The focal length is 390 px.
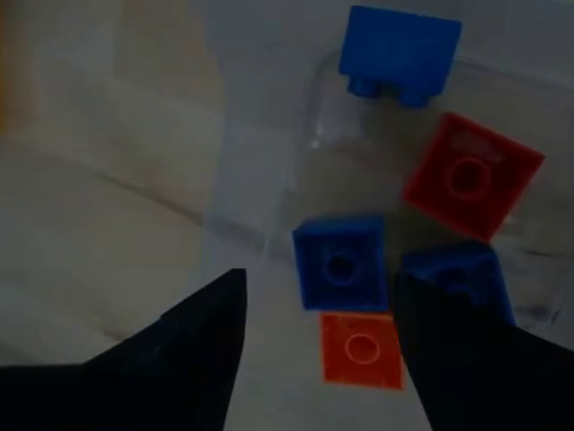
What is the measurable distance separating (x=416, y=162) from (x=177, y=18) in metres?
0.117

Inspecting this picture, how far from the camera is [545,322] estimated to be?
0.154 metres

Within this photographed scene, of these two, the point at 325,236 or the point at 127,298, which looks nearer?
the point at 325,236

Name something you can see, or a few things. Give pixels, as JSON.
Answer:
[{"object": "clear bin", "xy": [571, 240]}]

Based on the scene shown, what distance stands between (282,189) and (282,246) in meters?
0.026

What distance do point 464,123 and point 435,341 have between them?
73 mm

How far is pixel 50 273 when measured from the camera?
8.60 inches

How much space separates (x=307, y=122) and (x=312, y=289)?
67 millimetres

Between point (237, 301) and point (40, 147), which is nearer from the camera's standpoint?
point (237, 301)

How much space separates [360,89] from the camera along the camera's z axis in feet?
0.413

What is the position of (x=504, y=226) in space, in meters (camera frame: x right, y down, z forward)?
(0.084, 0.004, 0.149)

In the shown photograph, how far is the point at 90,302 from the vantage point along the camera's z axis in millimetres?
215

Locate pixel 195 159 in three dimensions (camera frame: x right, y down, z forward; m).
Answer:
(-0.042, -0.025, 0.178)

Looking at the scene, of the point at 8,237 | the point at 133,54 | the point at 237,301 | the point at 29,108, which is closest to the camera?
the point at 237,301

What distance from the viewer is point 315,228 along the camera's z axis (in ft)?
0.474

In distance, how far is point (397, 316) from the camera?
0.335 ft

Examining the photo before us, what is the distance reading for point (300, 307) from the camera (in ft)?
0.595

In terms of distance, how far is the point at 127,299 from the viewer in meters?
0.208
